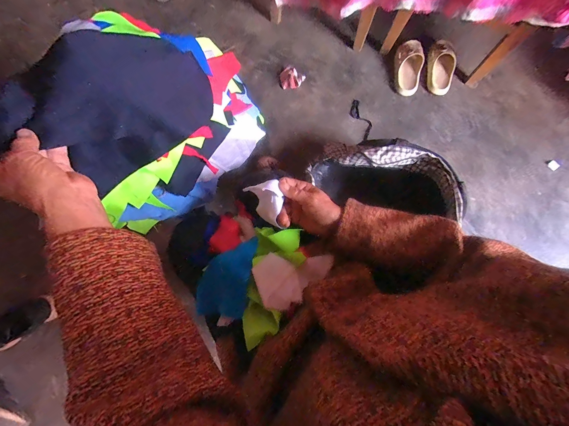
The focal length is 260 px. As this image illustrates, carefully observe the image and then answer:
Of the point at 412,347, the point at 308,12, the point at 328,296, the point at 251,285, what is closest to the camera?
the point at 412,347

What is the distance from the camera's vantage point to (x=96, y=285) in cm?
23.6

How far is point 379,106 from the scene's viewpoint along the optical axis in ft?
3.132

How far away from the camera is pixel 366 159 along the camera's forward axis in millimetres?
724

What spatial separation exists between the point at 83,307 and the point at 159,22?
1269mm

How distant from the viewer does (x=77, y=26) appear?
33.9 centimetres

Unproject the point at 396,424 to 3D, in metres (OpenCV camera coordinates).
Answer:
(0.069, 0.131, 0.159)

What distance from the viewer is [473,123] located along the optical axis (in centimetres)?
92.8

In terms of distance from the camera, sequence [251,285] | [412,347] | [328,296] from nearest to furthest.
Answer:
[412,347], [328,296], [251,285]

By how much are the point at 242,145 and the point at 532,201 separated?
3.336 ft

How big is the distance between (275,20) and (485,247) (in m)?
1.049

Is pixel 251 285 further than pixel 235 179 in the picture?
No

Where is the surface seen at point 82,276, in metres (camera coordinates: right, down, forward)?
(-0.187, 0.059, 0.237)

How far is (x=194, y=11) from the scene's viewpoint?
102.0 cm

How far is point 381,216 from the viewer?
400 millimetres

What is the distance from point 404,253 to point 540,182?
3.012 feet

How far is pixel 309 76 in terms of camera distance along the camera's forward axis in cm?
98.4

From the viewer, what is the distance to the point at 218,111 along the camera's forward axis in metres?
0.419

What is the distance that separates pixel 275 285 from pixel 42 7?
144.2 cm

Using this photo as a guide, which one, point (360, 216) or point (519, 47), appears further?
point (519, 47)

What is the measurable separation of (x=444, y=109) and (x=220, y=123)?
938 mm

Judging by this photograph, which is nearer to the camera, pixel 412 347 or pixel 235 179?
pixel 412 347

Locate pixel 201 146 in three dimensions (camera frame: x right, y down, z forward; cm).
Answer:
(-13.8, -11.0, 42.6)
